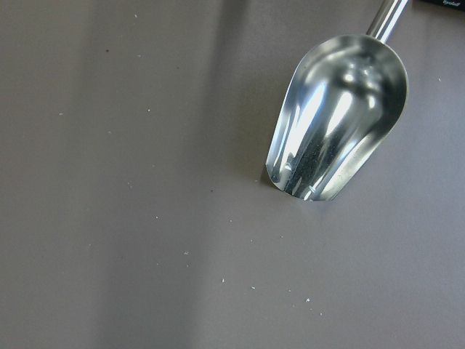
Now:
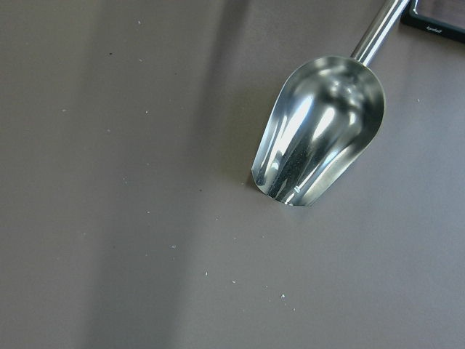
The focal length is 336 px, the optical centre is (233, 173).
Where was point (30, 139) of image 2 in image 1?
[26, 148]
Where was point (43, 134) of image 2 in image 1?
[41, 140]
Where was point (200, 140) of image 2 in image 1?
[208, 137]
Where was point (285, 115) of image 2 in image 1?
[298, 104]
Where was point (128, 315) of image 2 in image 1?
[142, 329]
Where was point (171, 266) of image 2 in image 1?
[185, 274]
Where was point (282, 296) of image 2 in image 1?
[307, 300]
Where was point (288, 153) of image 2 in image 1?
[304, 145]
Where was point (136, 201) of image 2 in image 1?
[143, 207]
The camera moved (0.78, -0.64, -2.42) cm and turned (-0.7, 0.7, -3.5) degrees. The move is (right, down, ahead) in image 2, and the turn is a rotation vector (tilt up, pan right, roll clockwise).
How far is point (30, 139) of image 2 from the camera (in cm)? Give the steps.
Same point in image 1: (26, 148)
Lens distortion: small
Corrected for the turn = (26, 148) rotated by (0.7, -0.7, 3.5) degrees = (22, 131)
Shift in x = 22 − 30 = -8 px, too small to triangulate
Estimated depth ≈ 34.1 cm
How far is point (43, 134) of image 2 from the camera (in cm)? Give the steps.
Same point in image 1: (41, 140)
Lens distortion: small
Corrected for the turn = (41, 140) rotated by (0.7, -0.7, 3.5) degrees = (38, 124)
Shift in y = 124 − 134 = -10 px
Pixels from centre = 124 − 173 = -49 px
Depth = (focal length × move down − pixels from centre × move ahead) ÷ shift = (336 × (-0.64) − (-49) × (-2.42)) ÷ (-10) = (-215.04 − 118.58) ÷ (-10) = -333.62 ÷ (-10) = 33.4 cm
